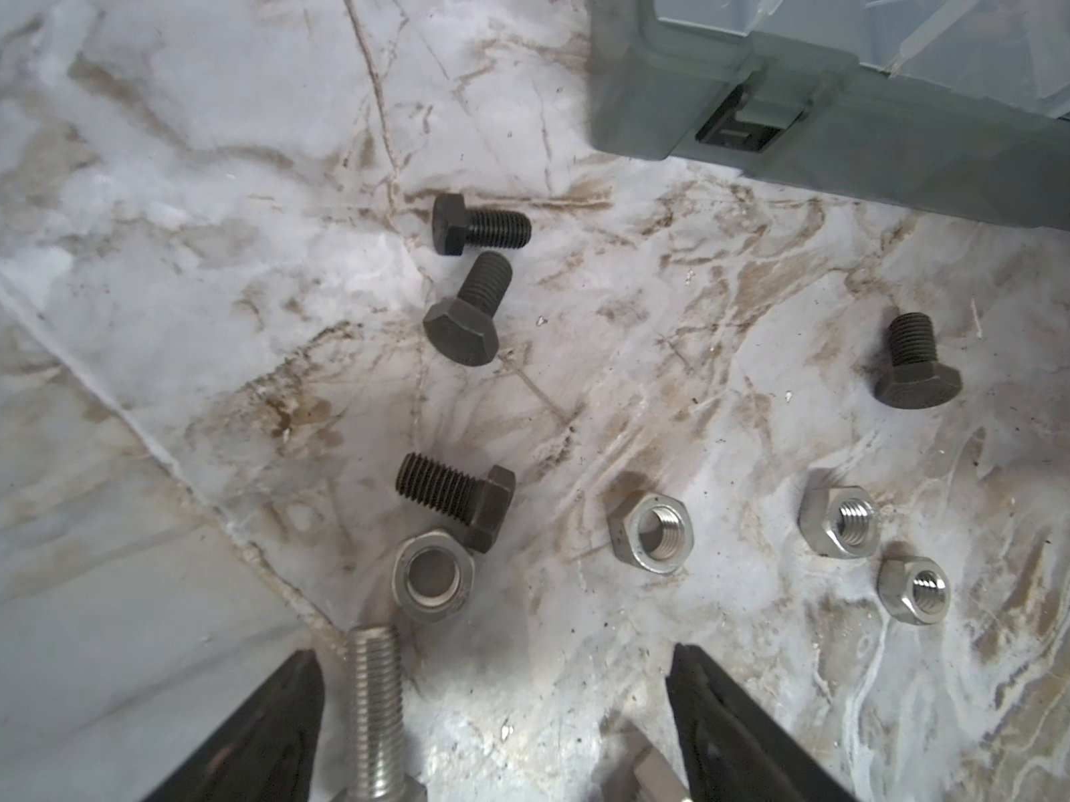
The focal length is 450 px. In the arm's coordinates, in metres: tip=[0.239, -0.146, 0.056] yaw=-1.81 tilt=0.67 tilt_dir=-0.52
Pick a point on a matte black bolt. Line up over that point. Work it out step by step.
Matte black bolt: at (469, 499)
Where the gripper would land: (465, 614)
Gap right in the image ≈ -0.001 m
Gap up in the image ≈ 0.033 m
Image right, in the arm's axes = (cos(yaw), sin(yaw)) = (cos(-1.81), sin(-1.81)) = (-0.237, -0.972)
Image up, in the arm's axes = (-sin(yaw), cos(yaw)) = (0.972, -0.237)
Move = gap right × image right + gap up × image up = -0.001 × (-0.237, -0.972) + 0.033 × (0.972, -0.237) = (0.032, -0.007) m
New position = tip + move = (0.239, -0.146) + (0.032, -0.007) = (0.271, -0.153) m
Distance to move = √(0.032² + (-0.007)²) = 0.033 m
Lined up before moving (within 0.02 m)? 0.033 ≥ 0.02, so no
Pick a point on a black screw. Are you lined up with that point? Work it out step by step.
Black screw: at (477, 226)
Where the gripper would land: (465, 614)
Gap right in the image ≈ 0.001 m
Gap up in the image ≈ 0.115 m
Image right, in the arm's axes = (cos(yaw), sin(yaw)) = (cos(-1.81), sin(-1.81)) = (-0.237, -0.972)
Image up, in the arm's axes = (-sin(yaw), cos(yaw)) = (0.972, -0.237)
Move = gap right × image right + gap up × image up = 0.001 × (-0.237, -0.972) + 0.115 × (0.972, -0.237) = (0.112, -0.028) m
New position = tip + move = (0.239, -0.146) + (0.112, -0.028) = (0.351, -0.174) m
Distance to move = √(0.112² + (-0.028)²) = 0.115 m
Lined up (within 0.02 m)? 0.115 ≥ 0.02, so no
